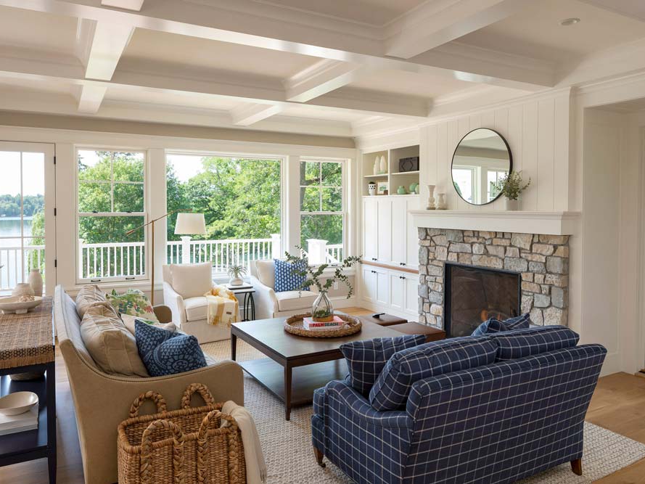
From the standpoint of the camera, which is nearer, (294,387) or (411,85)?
(294,387)

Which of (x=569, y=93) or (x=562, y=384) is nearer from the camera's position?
(x=562, y=384)

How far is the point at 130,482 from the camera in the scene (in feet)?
7.44

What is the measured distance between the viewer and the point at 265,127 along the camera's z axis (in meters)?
6.37

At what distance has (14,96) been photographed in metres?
5.02

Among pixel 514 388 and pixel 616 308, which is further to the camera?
pixel 616 308

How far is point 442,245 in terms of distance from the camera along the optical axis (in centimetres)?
554

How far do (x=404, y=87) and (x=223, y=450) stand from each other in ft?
12.0

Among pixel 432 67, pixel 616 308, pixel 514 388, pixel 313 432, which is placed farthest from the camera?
pixel 616 308

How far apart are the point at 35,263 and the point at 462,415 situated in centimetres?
491

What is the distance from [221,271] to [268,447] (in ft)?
15.0

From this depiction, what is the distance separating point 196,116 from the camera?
19.5 ft

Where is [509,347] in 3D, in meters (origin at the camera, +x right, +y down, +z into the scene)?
(0.93, 0.52, 2.56)

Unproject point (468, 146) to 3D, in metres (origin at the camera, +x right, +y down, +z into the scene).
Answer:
(1.46, -0.95, 5.13)

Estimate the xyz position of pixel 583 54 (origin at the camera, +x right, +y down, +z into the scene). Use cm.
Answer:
(201, -144, 395)

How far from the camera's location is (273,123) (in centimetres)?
643

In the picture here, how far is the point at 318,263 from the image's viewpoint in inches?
286

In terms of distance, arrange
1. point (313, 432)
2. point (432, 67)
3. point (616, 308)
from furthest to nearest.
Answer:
point (616, 308) → point (432, 67) → point (313, 432)

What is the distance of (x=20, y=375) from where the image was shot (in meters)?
3.46

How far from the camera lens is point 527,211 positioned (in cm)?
448

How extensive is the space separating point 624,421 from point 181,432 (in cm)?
302

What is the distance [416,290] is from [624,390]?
8.46 feet

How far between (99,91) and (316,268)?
3.71 meters
